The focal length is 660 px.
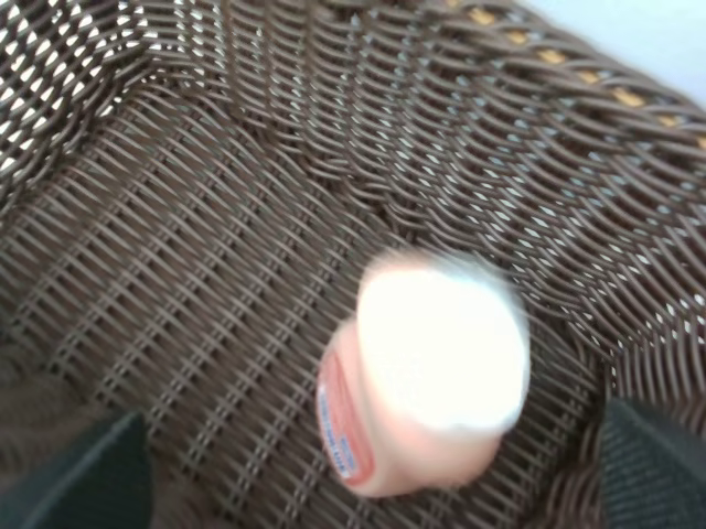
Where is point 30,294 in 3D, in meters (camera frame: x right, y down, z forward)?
(-0.124, 0.010, 0.259)

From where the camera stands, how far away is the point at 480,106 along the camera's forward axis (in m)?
0.198

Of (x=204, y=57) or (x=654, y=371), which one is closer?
(x=654, y=371)

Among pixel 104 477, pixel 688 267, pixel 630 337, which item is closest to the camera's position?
pixel 104 477

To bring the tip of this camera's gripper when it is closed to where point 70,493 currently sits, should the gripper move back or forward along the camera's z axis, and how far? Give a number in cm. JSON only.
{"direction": "back", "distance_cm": 2.5}

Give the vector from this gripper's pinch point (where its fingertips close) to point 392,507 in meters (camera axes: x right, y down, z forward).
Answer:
(0.010, 0.054, 0.118)

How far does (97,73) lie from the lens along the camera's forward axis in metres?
0.270

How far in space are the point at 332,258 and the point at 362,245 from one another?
0.013 m

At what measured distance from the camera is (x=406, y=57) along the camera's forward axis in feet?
0.654

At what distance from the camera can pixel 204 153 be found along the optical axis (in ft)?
0.919

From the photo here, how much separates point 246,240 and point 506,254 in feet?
0.338

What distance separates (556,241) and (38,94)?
19.8 centimetres

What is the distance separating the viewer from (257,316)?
0.848 ft

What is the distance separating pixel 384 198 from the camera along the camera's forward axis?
0.268 meters

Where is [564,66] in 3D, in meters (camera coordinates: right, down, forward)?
(0.055, -0.052, 0.172)

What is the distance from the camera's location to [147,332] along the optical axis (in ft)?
0.839

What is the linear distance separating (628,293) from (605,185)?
0.046 m

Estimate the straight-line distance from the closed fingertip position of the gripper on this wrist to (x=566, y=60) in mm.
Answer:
112

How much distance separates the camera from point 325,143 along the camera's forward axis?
25.7 cm

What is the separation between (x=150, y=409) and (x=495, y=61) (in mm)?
170

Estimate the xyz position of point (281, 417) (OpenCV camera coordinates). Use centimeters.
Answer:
(-2.6, 5.5, 24.7)

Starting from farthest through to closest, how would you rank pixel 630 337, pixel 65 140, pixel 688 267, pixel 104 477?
pixel 65 140 → pixel 630 337 → pixel 688 267 → pixel 104 477

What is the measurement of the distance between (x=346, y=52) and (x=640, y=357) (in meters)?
0.142

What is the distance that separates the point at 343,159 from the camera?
26.0 centimetres

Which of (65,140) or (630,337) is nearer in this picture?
(630,337)

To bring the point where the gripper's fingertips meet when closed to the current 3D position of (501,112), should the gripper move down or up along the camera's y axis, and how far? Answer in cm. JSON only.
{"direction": "up", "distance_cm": 7.6}
